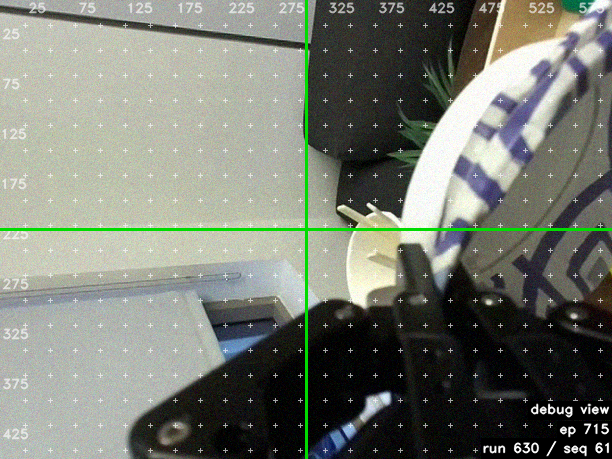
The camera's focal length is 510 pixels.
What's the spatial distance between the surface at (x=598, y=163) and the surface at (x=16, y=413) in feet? 3.5ft.
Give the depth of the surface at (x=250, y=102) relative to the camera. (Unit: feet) 4.9ft.
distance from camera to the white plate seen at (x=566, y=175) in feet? 0.6ft.
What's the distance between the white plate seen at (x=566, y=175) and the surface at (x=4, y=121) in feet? 4.5ft.
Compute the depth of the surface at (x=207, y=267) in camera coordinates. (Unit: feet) 4.5ft.
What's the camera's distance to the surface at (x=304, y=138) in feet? 5.2ft.
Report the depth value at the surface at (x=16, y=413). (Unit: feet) 3.1ft.
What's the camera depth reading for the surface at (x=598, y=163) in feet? 0.6ft.
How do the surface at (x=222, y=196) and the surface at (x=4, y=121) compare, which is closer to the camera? The surface at (x=4, y=121).
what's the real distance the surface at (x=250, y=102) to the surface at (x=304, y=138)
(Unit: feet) 0.7ft.
